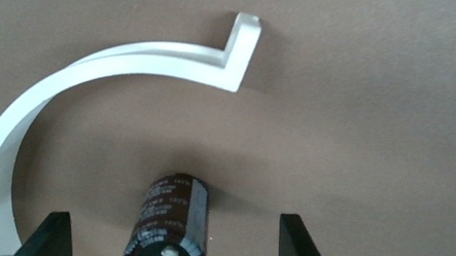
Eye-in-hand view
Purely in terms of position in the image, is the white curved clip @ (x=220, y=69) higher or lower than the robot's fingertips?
Higher

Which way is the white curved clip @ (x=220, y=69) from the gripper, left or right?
Right

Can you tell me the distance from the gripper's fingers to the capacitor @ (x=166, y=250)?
About 1.0 in

